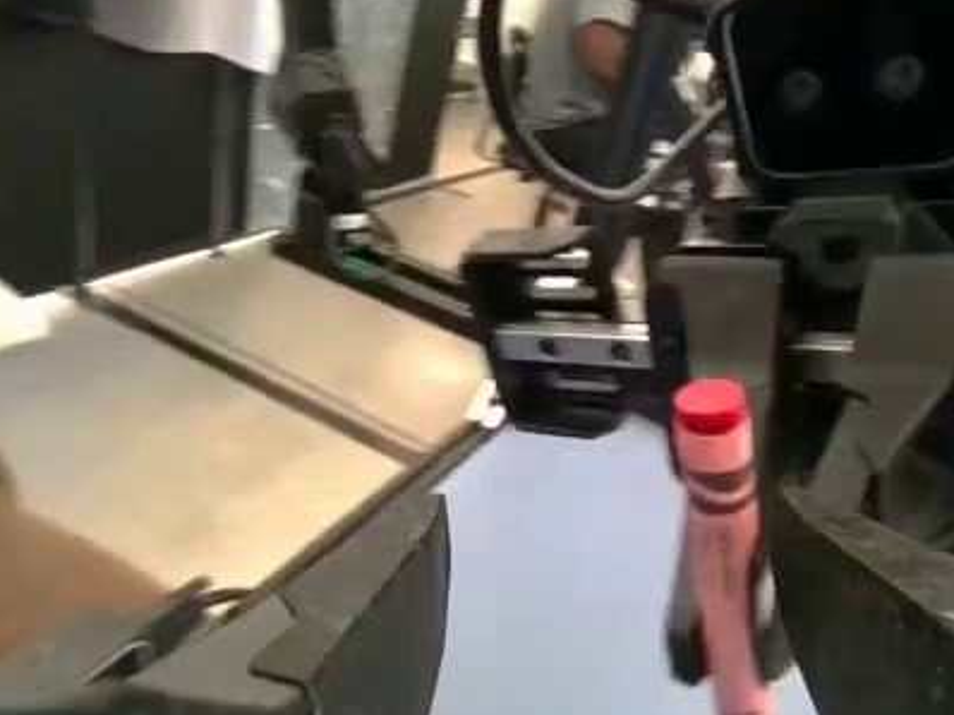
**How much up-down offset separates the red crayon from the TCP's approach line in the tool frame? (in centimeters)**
2.2 up

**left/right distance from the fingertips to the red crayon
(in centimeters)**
1.0 right

